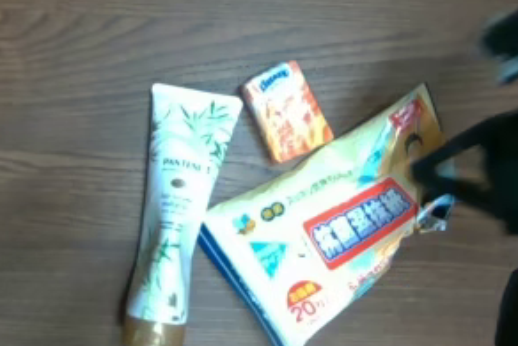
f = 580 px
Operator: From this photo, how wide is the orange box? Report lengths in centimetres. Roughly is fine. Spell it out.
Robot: Five centimetres
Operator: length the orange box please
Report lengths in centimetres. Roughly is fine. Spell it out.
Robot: Eight centimetres
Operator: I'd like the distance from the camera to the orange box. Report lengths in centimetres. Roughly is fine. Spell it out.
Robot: Forty-eight centimetres
